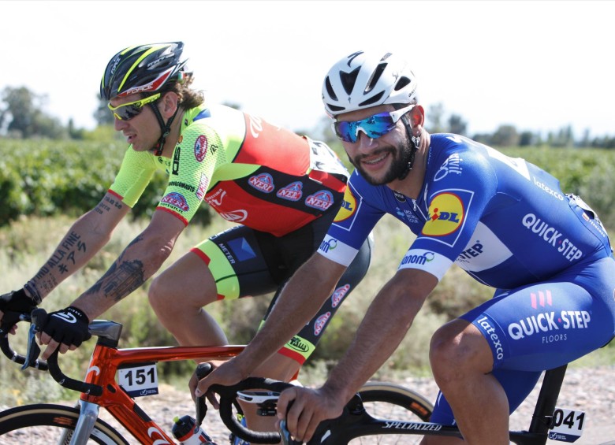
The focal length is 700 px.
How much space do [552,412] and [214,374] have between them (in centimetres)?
138

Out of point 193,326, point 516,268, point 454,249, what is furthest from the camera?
point 193,326

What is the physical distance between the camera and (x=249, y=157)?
3645 mm

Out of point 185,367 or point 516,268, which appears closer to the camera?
point 516,268

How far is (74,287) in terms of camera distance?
6.90 metres

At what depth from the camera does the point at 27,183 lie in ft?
43.8

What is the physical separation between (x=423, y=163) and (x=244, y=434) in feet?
4.25

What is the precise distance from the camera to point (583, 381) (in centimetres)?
610

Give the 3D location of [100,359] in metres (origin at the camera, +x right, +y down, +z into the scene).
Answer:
(-0.85, 0.56, 2.87)

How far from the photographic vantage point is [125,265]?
2945 millimetres

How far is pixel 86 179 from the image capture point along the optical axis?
46.8ft

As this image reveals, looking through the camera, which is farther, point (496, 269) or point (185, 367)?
point (185, 367)

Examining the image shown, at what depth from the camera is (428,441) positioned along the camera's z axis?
2.83 m

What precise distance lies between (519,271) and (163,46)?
204 centimetres

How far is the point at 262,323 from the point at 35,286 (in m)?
1.04

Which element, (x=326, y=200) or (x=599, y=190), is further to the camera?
(x=599, y=190)

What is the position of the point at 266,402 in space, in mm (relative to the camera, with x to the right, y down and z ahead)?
(-150, 666, 2584)

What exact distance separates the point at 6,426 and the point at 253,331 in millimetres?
4624

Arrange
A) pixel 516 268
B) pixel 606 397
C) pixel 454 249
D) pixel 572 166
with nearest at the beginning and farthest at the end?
pixel 454 249 < pixel 516 268 < pixel 606 397 < pixel 572 166

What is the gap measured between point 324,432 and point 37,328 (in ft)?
3.74

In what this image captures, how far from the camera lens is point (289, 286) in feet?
9.81

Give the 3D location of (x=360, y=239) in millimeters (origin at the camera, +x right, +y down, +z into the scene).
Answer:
(234, 73, 3068)

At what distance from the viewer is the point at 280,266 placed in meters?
3.80
